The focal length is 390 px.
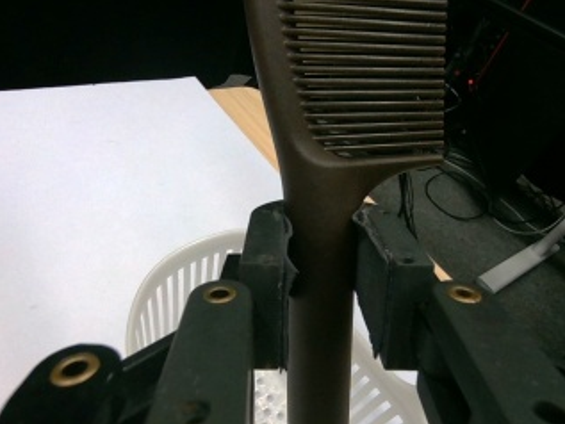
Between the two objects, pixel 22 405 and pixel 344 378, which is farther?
pixel 344 378

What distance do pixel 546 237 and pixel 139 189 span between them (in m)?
1.496

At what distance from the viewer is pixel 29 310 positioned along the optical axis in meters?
0.241

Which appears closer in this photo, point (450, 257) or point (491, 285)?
point (491, 285)

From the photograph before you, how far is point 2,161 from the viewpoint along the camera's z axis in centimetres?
31.8

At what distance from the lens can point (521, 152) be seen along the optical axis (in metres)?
1.350

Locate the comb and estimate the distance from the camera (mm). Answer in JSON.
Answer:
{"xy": [357, 79], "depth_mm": 87}

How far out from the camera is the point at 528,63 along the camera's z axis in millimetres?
1359

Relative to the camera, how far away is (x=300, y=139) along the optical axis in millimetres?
88

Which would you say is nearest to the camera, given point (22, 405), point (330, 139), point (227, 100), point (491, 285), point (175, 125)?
point (22, 405)

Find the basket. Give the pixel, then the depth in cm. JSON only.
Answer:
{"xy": [170, 293], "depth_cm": 19.2}

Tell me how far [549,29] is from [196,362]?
972 mm

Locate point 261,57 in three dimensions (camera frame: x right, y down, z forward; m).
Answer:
(-0.005, -0.034, 0.086)

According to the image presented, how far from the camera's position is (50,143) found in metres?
0.345

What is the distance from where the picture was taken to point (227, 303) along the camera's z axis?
0.067 m

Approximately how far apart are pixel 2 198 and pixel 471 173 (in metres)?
1.728

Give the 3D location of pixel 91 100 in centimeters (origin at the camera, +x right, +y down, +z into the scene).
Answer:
(-19.7, -11.5, 40.1)

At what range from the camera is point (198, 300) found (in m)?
0.068

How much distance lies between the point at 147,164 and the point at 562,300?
147.6 cm
